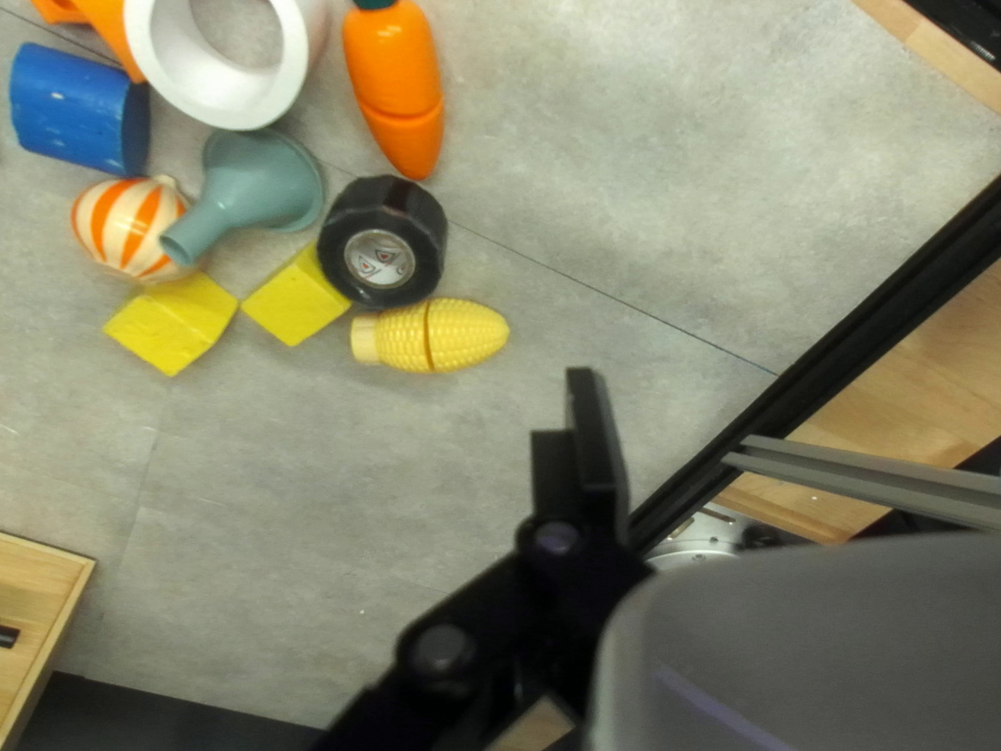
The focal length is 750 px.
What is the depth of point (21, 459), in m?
0.48
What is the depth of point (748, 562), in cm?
8.1
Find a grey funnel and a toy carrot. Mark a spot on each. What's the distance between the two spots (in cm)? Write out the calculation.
Grey funnel: at (254, 186), depth ≈ 32.1 cm
Toy carrot: at (396, 83), depth ≈ 27.9 cm
Offset in the image plane ≈ 7.4 cm
Depth offset = 32.1 - 27.9 = 4.2 cm
Total distance = √(offset in the image plane² + depth offset²) = √(7.4² + 4.2²) = 8.5 cm
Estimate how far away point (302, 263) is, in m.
0.34
